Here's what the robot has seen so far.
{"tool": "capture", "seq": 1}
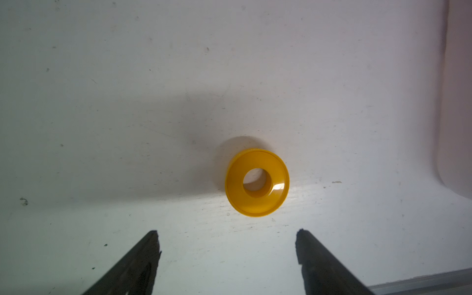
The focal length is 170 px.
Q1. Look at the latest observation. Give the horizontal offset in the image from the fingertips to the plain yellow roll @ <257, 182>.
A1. 2.3 centimeters right, more or less.

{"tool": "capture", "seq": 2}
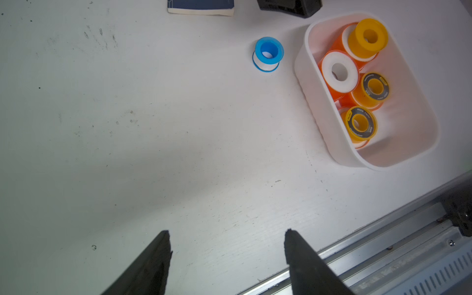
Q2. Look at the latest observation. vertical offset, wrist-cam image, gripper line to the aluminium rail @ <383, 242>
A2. 17.4 centimeters down relative to the gripper axis.

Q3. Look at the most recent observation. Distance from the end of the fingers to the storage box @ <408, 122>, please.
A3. About 37.0 centimeters.

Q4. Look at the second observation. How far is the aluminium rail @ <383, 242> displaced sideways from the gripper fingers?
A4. 25.2 centimeters right or so.

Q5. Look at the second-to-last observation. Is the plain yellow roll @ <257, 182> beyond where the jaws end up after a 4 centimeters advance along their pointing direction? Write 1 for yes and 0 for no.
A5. 1

